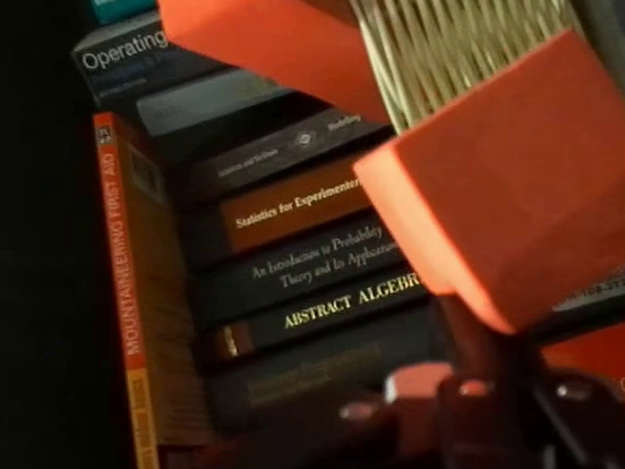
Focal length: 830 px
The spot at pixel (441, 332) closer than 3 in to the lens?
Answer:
no
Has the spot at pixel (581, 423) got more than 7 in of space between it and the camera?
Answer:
no
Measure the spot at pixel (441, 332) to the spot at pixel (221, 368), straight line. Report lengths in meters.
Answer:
0.302 m
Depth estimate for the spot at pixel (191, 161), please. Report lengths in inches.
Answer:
19.1 in
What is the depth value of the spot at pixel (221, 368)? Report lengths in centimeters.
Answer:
44.2 cm
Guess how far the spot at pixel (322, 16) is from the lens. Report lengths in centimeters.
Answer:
23.5 cm
